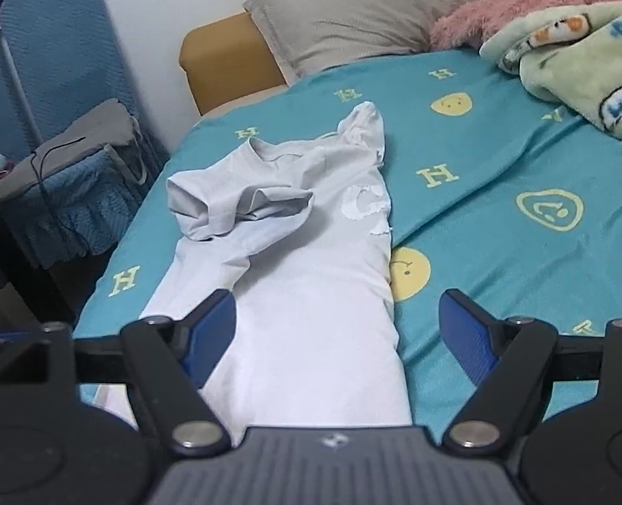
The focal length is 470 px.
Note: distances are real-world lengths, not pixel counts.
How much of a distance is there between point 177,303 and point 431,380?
0.801ft

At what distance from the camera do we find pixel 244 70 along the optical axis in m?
1.088

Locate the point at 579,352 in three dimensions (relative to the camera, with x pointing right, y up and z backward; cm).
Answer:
(5.4, -2.2, -8.4)

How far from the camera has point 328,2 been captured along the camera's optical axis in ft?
3.129

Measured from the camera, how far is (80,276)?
3.949 feet

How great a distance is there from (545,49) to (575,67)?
95mm

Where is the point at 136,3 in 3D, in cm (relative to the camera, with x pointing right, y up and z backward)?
(-51.1, 68.9, -114.8)

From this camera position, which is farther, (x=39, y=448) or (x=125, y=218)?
(x=125, y=218)

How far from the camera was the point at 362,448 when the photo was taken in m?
0.057

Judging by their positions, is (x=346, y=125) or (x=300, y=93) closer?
(x=346, y=125)

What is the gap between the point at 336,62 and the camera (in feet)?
3.116

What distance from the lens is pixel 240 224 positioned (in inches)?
19.38

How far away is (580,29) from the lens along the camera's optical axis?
562 millimetres

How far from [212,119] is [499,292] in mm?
762

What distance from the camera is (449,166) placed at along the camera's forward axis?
55.1 centimetres

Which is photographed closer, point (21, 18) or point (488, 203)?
point (488, 203)

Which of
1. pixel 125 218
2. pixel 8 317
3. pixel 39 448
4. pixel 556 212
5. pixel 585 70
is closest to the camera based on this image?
pixel 39 448

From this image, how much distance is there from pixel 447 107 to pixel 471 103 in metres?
0.039

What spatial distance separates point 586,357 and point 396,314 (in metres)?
0.297

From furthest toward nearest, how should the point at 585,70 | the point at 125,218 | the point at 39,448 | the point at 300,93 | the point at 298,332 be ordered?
the point at 125,218 → the point at 300,93 → the point at 585,70 → the point at 298,332 → the point at 39,448

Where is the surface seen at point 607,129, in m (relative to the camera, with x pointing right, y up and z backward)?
(0.371, 0.144, -0.495)

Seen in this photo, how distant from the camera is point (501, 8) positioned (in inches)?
29.20

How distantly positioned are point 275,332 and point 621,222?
1.120 feet
